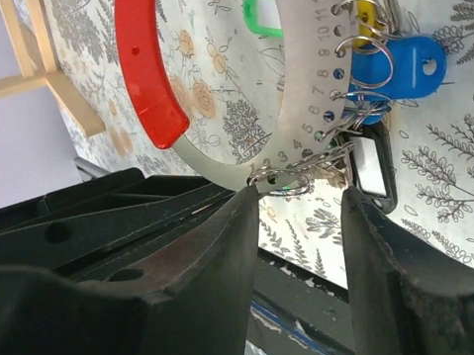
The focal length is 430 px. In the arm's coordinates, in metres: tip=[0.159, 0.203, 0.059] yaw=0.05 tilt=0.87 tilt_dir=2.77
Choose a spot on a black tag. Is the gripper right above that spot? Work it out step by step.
Black tag: at (371, 169)
Spot straight below the gripper: (397, 139)
Gap right in the picture ≈ -0.010 m
Gap up in the picture ≈ -0.019 m
Picture right, in the arm's axes = (cos(yaw), sin(yaw)) = (cos(0.05), sin(0.05)) = (0.999, 0.050)
Picture up, in the arm's axes = (-sin(yaw), cos(yaw)) = (-0.050, 0.999)
Move = gap right × picture right + gap up × picture up = -0.010 × (0.999, 0.050) + (-0.019) × (-0.050, 0.999) = (-0.009, -0.019) m
Target = tip + move = (0.159, 0.203) + (-0.009, -0.019) = (0.150, 0.184) m
Distance to move = √((-0.009)² + (-0.019)²) = 0.021 m
Lined up (within 0.02 m)? 0.021 ≥ 0.02, so no
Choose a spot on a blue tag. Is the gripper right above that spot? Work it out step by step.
Blue tag: at (408, 65)
Spot straight below the gripper: (397, 139)
Gap right in the picture ≈ 0.009 m
Gap up in the picture ≈ 0.039 m
Picture right, in the arm's axes = (cos(yaw), sin(yaw)) = (cos(0.05), sin(0.05)) = (0.999, 0.050)
Picture up, in the arm's axes = (-sin(yaw), cos(yaw)) = (-0.050, 0.999)
Move = gap right × picture right + gap up × picture up = 0.009 × (0.999, 0.050) + 0.039 × (-0.050, 0.999) = (0.007, 0.039) m
Target = tip + move = (0.159, 0.203) + (0.007, 0.039) = (0.166, 0.242) m
Distance to move = √(0.007² + 0.039²) = 0.040 m
Lined up (within 0.02 m)? 0.040 ≥ 0.02, so no
